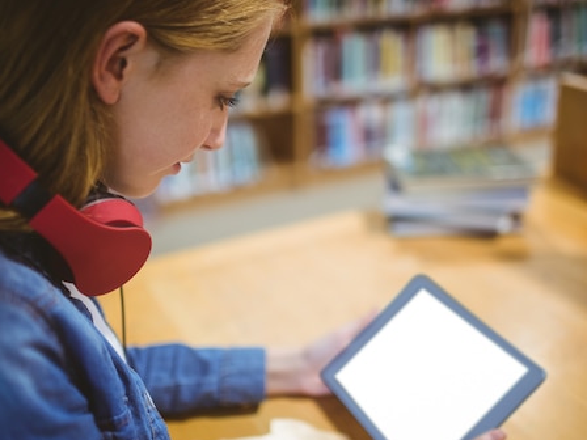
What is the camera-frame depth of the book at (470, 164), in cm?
134.1
